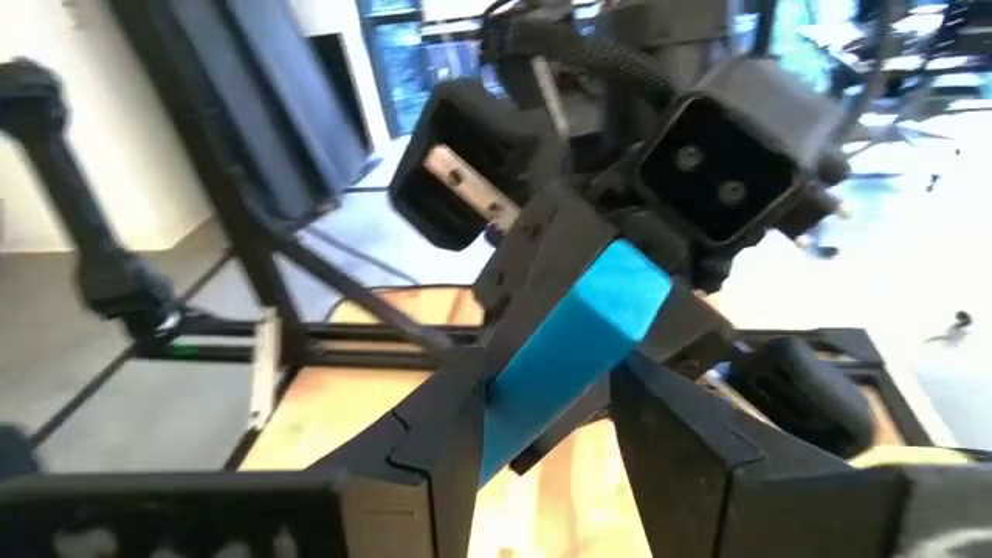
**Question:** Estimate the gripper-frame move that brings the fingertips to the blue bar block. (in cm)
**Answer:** Right: 0.5 cm, up: 1.6 cm, back: 1.4 cm

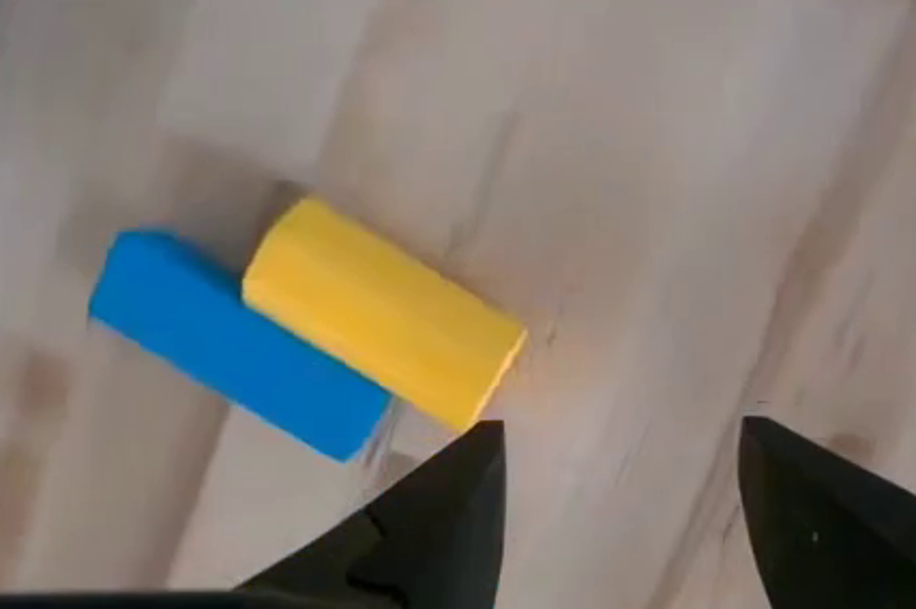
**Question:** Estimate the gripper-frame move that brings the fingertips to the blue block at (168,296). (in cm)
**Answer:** Left: 10.7 cm, up: 0.4 cm, forward: 6.3 cm

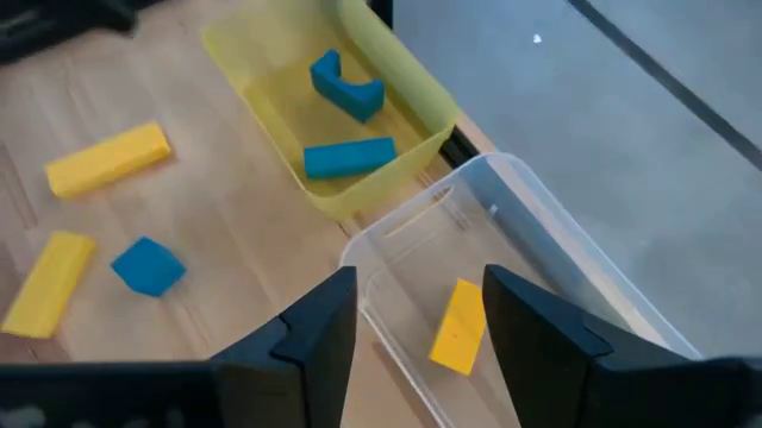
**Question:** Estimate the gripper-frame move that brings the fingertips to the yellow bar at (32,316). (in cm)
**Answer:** Left: 26.2 cm, down: 10.7 cm, forward: 13.1 cm

